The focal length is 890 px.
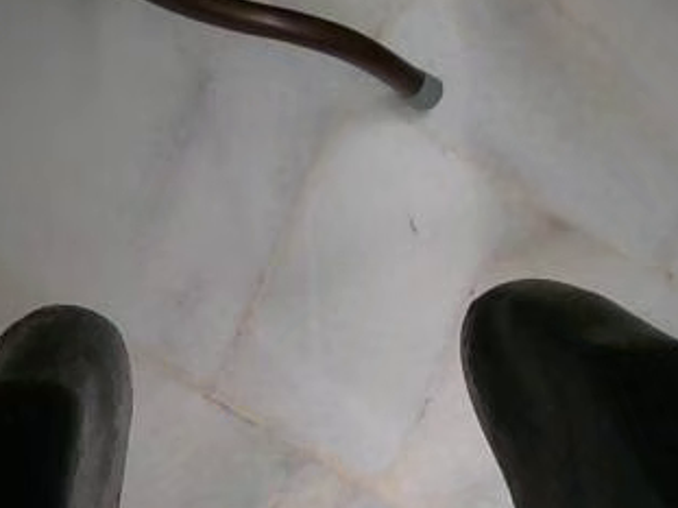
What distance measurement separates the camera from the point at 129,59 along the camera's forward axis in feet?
2.221

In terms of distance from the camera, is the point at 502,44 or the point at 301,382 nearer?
the point at 301,382

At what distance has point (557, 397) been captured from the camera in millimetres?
84

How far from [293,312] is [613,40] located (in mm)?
341

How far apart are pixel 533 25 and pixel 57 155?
1.275ft

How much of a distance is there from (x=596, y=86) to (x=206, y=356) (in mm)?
375

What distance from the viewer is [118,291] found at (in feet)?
2.097

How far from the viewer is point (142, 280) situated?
0.644m

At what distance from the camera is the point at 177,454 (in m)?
0.622

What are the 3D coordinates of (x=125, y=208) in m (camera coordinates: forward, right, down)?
(0.653, -0.161, -0.034)

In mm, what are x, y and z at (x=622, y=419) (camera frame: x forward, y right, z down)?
(74, 22, 13)

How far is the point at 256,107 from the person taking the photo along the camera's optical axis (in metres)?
0.687

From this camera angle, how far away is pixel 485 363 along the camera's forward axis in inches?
3.97

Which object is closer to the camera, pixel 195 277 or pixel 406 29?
pixel 195 277

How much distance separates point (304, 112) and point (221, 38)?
0.087 m

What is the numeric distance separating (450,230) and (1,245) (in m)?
0.339

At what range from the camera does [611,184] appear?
0.729m

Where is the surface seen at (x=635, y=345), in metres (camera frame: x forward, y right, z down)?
(0.083, 0.026, 0.008)

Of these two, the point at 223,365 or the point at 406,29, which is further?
the point at 406,29

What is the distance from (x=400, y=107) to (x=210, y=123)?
0.148 metres

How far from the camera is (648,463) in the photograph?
0.070 meters
